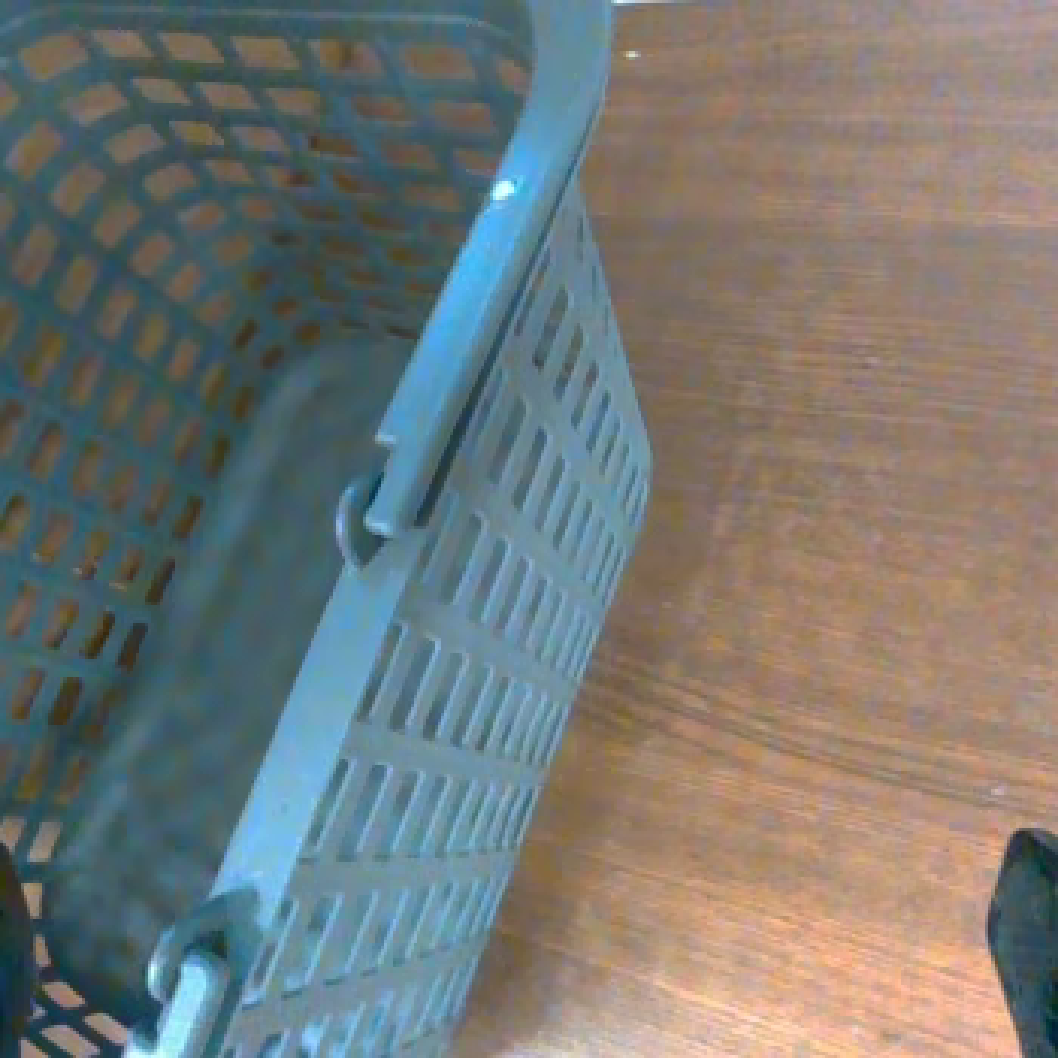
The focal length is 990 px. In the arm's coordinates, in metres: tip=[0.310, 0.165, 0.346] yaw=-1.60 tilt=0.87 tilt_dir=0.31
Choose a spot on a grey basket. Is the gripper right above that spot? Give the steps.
Grey basket: at (107, 545)
Spot straight below the gripper: (826, 901)
Error right in the image ≈ -0.318 m
Error up in the image ≈ 0.164 m
Image right, in the arm's axes = (cos(yaw), sin(yaw)) = (cos(-1.60), sin(-1.60)) = (-0.029, -1.000)
Image up, in the arm's axes = (-sin(yaw), cos(yaw)) = (1.000, -0.029)
Move = error right · image right + error up · image up = -0.318 · (-0.029, -1.000) + 0.164 · (1.000, -0.029) = (0.173, 0.313) m
New position = tip + move = (0.310, 0.165) + (0.173, 0.313) = (0.483, 0.478) m
Distance to move = √(0.173² + 0.313²) = 0.358 m
Lined up (within 0.02 m)? 0.358 ≥ 0.02, so no
